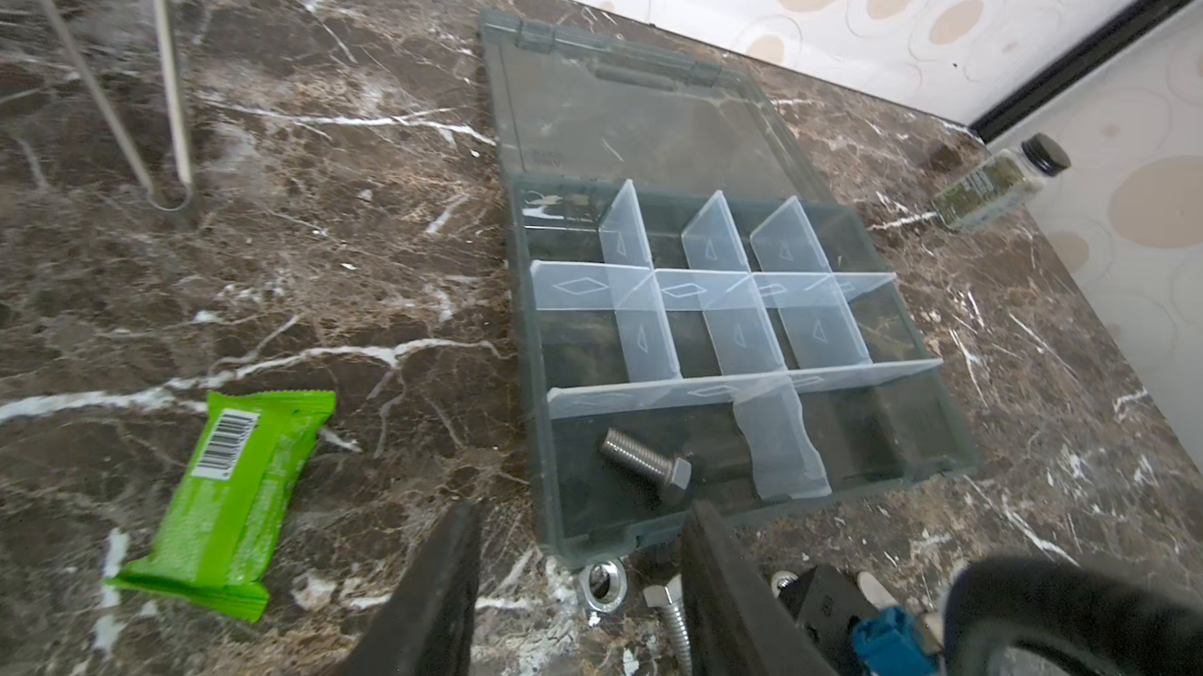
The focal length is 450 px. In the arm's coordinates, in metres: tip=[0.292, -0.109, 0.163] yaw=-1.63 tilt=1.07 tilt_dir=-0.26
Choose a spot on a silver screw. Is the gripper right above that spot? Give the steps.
Silver screw: pixel (626, 452)
Where the gripper would land: (463, 563)
Error right in the picture ≈ 0.080 m
Error up in the picture ≈ 0.050 m
Picture right, in the arm's axes = (cos(yaw), sin(yaw)) = (cos(-1.63), sin(-1.63)) = (-0.059, -0.998)
Picture up, in the arm's axes = (-sin(yaw), cos(yaw)) = (0.998, -0.059)
Move = error right * picture right + error up * picture up = 0.080 * (-0.059, -0.998) + 0.050 * (0.998, -0.059) = (0.045, -0.083) m
Target = tip + move = (0.292, -0.109) + (0.045, -0.083) = (0.337, -0.192) m
Length of the move = sqrt(0.045^2 + (-0.083)^2) = 0.094 m
Lined up (within 0.02 m)? 0.094 >= 0.02, so no
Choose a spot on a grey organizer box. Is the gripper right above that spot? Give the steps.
Grey organizer box: pixel (715, 329)
Where the gripper would land: (463, 563)
Error right in the picture ≈ 0.157 m
Error up in the picture ≈ 0.134 m
Picture right, in the arm's axes = (cos(yaw), sin(yaw)) = (cos(-1.63), sin(-1.63)) = (-0.059, -0.998)
Picture up, in the arm's axes = (-sin(yaw), cos(yaw)) = (0.998, -0.059)
Move = error right * picture right + error up * picture up = 0.157 * (-0.059, -0.998) + 0.134 * (0.998, -0.059) = (0.124, -0.165) m
Target = tip + move = (0.292, -0.109) + (0.124, -0.165) = (0.416, -0.274) m
Length of the move = sqrt(0.124^2 + (-0.165)^2) = 0.206 m
Lined up (within 0.02 m)? 0.206 >= 0.02, so no
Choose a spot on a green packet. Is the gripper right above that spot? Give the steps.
Green packet: pixel (218, 530)
Where the gripper would land: (463, 563)
Error right in the picture ≈ -0.100 m
Error up in the picture ≈ 0.010 m
Picture right, in the arm's axes = (cos(yaw), sin(yaw)) = (cos(-1.63), sin(-1.63)) = (-0.059, -0.998)
Picture up, in the arm's axes = (-sin(yaw), cos(yaw)) = (0.998, -0.059)
Move = error right * picture right + error up * picture up = -0.100 * (-0.059, -0.998) + 0.010 * (0.998, -0.059) = (0.016, 0.099) m
Target = tip + move = (0.292, -0.109) + (0.016, 0.099) = (0.308, -0.010) m
Length of the move = sqrt(0.016^2 + 0.099^2) = 0.100 m
Lined up (within 0.02 m)? 0.100 >= 0.02, so no
